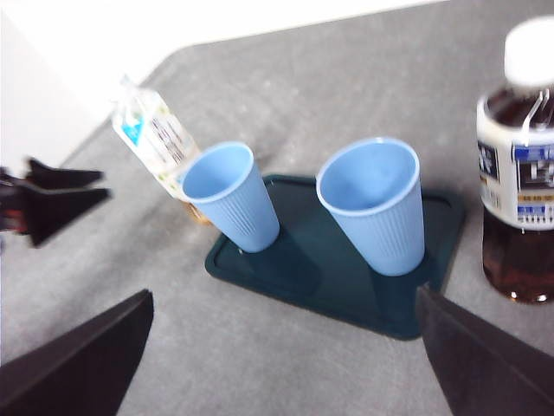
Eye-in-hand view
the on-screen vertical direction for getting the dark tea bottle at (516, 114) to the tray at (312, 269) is down
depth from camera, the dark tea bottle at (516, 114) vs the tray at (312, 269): closer
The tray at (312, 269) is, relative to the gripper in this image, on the right.
